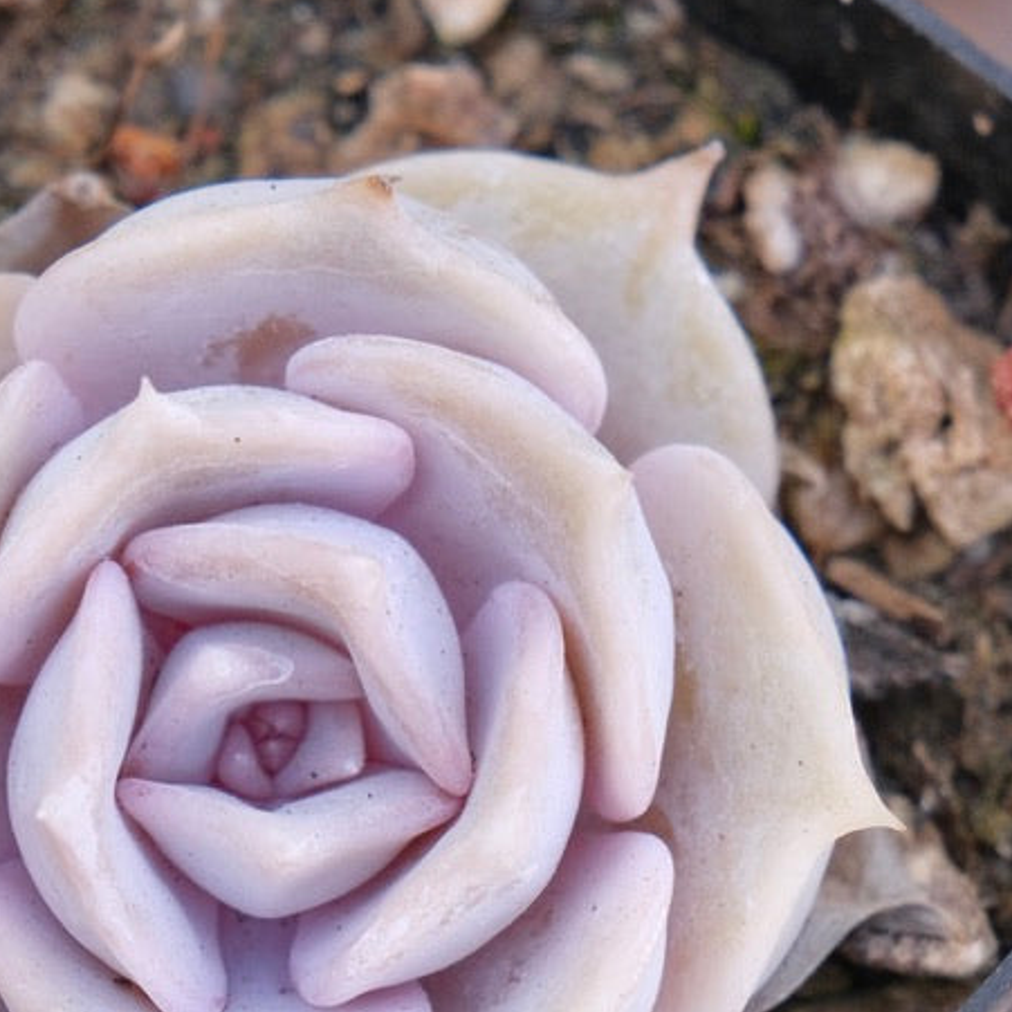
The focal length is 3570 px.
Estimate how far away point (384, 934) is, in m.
0.152
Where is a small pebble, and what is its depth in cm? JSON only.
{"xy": [927, 416], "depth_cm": 18.3}
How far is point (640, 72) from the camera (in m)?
0.193
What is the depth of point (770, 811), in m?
0.159
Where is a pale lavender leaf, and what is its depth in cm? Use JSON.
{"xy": [741, 746], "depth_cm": 16.0}
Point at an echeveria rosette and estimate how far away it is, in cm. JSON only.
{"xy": [292, 707], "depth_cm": 16.2}
